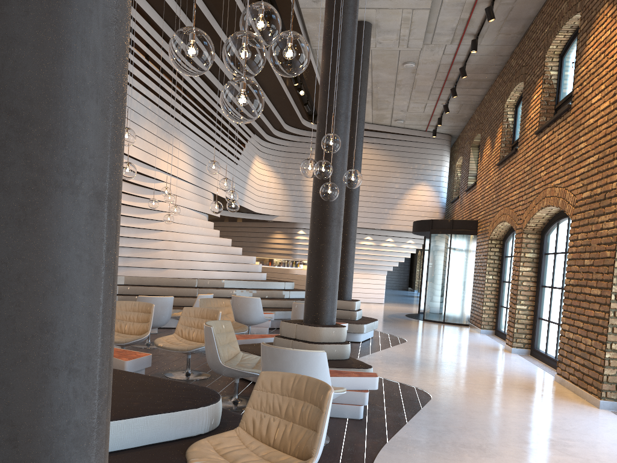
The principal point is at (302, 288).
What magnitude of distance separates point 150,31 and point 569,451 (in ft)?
28.6

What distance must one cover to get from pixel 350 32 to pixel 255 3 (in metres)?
4.15

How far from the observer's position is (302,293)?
12.1 metres

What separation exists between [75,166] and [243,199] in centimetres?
1513

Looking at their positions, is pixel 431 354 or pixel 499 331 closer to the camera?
pixel 431 354

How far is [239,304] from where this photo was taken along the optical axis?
8.79 m

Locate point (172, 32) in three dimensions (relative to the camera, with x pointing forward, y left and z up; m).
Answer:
(9.58, 2.34, 4.63)

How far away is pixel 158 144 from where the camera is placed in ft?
30.9

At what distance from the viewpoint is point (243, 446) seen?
2915 mm

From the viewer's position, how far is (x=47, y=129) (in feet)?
2.17

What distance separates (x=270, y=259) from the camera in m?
20.0

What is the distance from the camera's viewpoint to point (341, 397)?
16.0 feet

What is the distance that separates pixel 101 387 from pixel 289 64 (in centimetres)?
163

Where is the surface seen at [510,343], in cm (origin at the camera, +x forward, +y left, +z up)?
(981, -383, -100)

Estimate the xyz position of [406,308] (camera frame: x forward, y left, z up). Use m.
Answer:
(18.45, -3.61, -0.69)

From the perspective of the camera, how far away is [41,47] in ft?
2.13

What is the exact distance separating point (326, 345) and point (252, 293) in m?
5.67

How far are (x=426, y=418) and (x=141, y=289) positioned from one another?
6.57m

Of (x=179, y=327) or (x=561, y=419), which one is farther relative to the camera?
(x=179, y=327)

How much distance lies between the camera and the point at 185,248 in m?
10.6

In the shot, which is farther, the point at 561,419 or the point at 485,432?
the point at 561,419

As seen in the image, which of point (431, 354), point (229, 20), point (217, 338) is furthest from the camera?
point (229, 20)

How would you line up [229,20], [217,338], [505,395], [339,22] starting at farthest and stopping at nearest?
[229,20] → [505,395] → [339,22] → [217,338]
